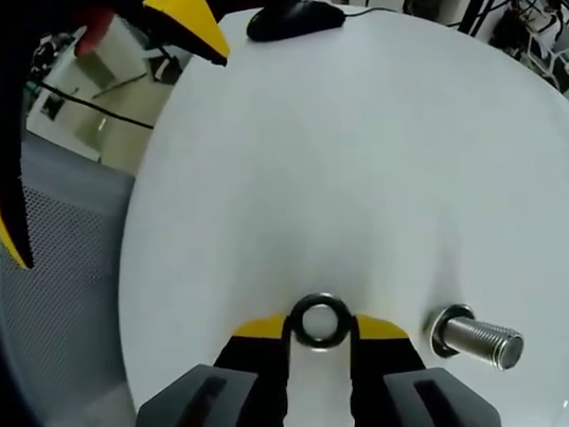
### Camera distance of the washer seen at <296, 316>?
4.7in

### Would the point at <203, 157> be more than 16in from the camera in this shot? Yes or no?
No

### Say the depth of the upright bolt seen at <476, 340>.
2.3in

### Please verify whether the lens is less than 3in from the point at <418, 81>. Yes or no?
No

